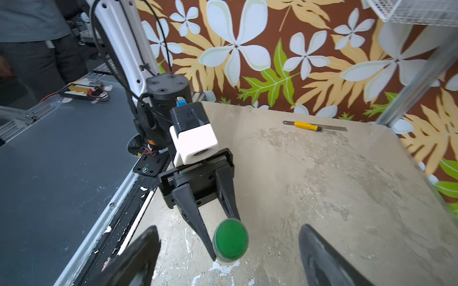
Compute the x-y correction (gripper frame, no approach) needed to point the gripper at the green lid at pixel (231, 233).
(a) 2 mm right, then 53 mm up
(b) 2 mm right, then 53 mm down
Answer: (b) 2 mm right, then 53 mm down
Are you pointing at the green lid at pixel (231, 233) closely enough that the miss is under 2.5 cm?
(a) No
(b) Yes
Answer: (a) No
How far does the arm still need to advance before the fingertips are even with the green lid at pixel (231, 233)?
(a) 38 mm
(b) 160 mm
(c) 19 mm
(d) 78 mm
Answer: (a) 38 mm
